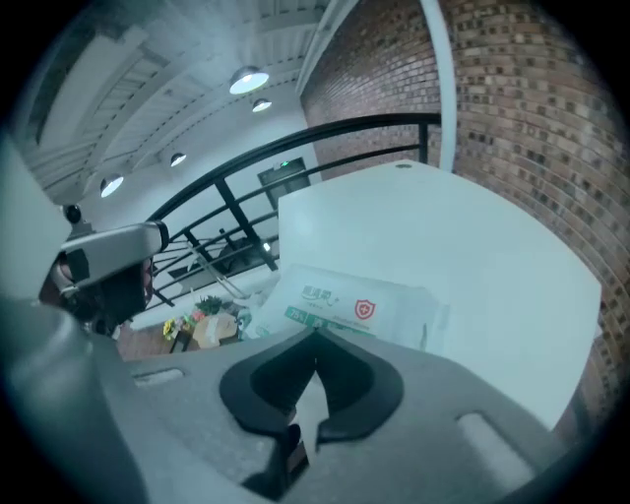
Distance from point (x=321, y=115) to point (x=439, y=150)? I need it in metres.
3.38 metres
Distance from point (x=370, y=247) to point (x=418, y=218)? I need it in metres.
0.13 metres
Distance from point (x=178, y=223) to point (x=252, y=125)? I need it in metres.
4.69 metres
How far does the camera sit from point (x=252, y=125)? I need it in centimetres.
389 centimetres
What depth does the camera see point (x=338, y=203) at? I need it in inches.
16 inches
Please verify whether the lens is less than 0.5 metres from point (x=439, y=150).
No
